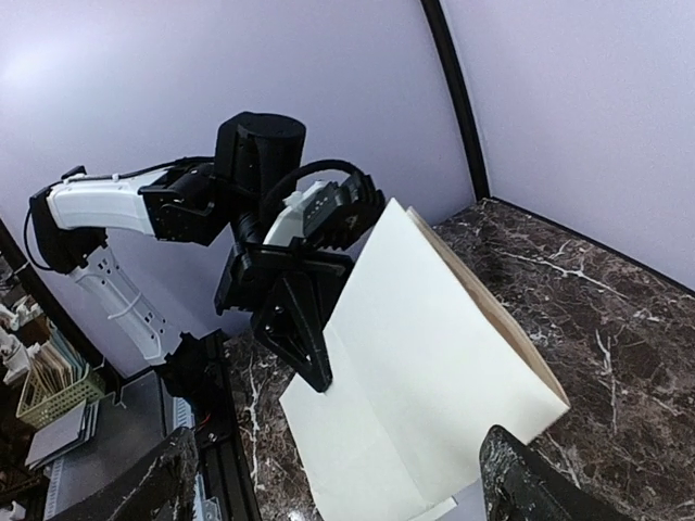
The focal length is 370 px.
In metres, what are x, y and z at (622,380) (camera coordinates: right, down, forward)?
(0.369, 0.154, 0.367)

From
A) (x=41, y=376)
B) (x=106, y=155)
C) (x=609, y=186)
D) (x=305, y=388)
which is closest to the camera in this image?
(x=305, y=388)

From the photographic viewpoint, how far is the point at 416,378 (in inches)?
6.27

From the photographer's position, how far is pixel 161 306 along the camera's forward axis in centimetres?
72.7

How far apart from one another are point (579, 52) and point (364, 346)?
582mm

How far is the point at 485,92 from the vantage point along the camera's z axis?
0.709 m

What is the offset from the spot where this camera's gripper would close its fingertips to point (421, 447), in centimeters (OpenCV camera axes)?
(3.8, 3.3, 5.9)

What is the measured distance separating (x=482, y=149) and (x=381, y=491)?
0.831 metres

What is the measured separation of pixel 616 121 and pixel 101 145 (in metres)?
0.881

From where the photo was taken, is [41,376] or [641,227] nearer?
[641,227]

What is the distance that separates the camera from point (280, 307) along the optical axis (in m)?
0.255

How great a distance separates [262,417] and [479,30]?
82.4cm

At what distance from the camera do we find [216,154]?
0.301m

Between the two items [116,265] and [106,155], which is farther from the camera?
[106,155]

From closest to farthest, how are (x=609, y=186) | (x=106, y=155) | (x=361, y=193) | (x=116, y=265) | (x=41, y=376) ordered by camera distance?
(x=361, y=193) < (x=116, y=265) < (x=609, y=186) < (x=106, y=155) < (x=41, y=376)

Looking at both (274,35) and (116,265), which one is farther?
(274,35)

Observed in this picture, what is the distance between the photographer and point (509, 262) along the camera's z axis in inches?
25.18

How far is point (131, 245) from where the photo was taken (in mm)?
656

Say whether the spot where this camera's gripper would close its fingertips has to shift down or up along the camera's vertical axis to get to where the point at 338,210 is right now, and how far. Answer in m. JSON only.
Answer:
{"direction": "up", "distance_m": 0.082}

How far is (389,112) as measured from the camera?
2.437ft

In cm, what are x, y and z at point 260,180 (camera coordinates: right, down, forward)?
(-6.2, -6.5, 29.1)

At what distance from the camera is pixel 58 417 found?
69.0 cm

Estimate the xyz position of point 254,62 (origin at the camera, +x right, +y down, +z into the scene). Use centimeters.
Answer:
(-15.3, -36.9, 61.1)

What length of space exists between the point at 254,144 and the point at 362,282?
0.147 meters

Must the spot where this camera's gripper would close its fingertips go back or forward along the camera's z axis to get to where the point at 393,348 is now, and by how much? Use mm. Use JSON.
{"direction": "forward", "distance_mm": 82}

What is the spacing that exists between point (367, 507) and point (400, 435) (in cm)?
5.7

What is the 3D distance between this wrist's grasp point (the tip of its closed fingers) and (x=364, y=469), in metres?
0.115
